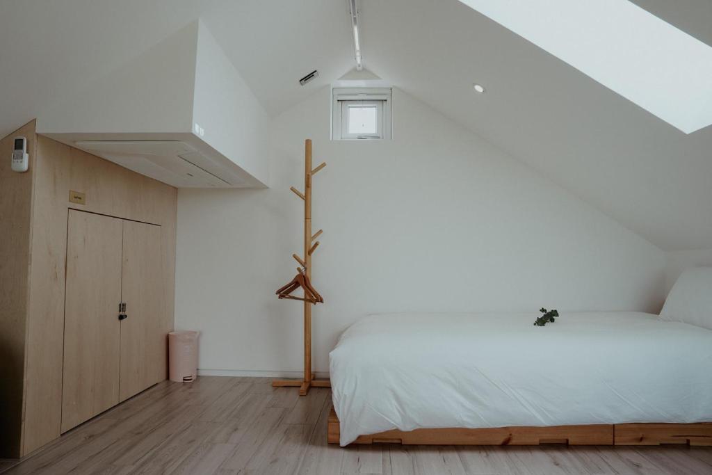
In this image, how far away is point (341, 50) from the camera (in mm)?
3635

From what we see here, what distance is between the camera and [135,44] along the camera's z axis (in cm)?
231

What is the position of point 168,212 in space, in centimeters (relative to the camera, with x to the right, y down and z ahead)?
(-169, -23, 394)

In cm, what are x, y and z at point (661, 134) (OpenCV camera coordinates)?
(171, -58, 246)

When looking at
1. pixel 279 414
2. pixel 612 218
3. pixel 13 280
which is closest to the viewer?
pixel 13 280

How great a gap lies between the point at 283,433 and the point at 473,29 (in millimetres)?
2729

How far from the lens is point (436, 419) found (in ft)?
8.14

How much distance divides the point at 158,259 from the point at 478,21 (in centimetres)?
307

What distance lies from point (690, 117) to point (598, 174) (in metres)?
0.99

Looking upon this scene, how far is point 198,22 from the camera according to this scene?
242 cm

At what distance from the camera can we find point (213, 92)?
266 centimetres

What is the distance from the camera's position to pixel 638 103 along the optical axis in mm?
2359

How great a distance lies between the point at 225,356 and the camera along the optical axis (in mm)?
3998

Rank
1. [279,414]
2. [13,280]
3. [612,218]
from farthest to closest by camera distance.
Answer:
[612,218]
[279,414]
[13,280]

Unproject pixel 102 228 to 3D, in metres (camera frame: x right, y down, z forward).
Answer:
(-1.76, -0.06, 3.04)

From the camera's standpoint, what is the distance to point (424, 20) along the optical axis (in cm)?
286

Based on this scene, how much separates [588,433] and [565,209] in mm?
2010

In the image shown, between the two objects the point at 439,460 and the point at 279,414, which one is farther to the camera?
the point at 279,414

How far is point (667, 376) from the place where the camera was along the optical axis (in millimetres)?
2525

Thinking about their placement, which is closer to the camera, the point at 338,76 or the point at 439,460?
the point at 439,460

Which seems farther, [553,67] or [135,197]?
[135,197]

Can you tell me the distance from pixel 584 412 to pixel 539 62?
2.02 meters

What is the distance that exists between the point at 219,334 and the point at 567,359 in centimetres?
288
